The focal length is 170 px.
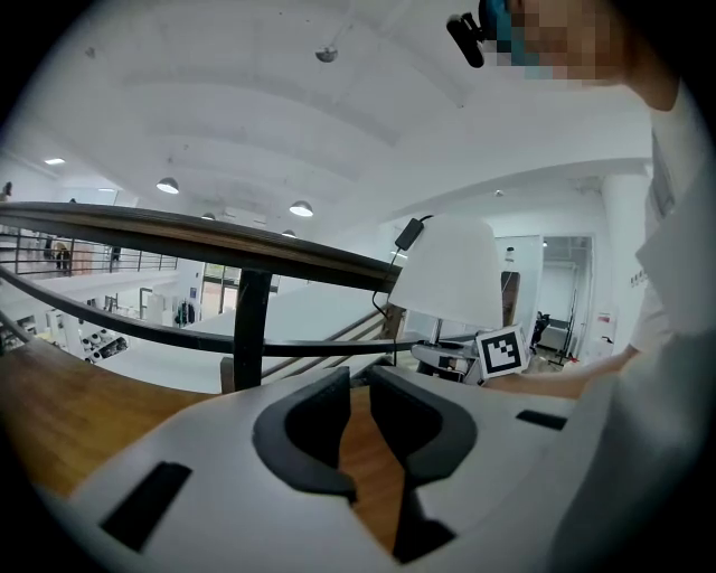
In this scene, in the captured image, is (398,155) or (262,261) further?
(398,155)

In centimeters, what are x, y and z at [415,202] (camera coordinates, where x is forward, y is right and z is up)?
(199.5, 74.6, 109.6)

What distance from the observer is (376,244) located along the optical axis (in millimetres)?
3254

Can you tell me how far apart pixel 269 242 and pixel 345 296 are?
1768 millimetres

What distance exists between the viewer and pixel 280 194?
4385mm

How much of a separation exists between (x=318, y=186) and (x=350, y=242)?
173.5 centimetres

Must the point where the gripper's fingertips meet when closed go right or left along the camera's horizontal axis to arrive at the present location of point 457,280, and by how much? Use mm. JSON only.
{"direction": "right", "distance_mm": 130}

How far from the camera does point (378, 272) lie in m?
0.40

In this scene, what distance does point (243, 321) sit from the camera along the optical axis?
27.1 centimetres

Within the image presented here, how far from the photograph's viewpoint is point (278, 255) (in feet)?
0.95

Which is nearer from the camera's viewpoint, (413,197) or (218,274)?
(413,197)

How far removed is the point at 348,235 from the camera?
13.788 feet

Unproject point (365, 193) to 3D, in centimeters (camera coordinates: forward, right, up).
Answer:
(321.0, 15.0, 192.2)

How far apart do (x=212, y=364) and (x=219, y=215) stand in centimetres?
523.9

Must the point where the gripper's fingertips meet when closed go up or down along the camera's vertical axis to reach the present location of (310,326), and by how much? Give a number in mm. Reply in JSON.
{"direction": "down", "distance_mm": 397}

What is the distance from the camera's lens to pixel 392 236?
3.35 metres

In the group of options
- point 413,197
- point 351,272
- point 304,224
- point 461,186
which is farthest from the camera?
point 304,224

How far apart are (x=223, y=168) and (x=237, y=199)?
4.776 feet

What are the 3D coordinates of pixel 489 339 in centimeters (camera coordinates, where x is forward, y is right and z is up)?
(19.5, 18.3, -7.4)

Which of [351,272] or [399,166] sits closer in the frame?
[351,272]

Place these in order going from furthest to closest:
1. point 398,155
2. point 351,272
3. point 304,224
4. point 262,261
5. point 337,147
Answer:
point 304,224 → point 337,147 → point 398,155 → point 351,272 → point 262,261

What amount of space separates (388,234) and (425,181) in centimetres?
150.9

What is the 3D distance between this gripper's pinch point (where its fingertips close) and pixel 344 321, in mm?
1997

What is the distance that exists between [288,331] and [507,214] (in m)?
3.95

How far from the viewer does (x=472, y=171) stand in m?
1.30

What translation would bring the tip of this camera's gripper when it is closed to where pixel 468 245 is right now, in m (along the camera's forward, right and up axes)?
(0.109, 0.154, 0.113)

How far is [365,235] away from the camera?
11.868 feet
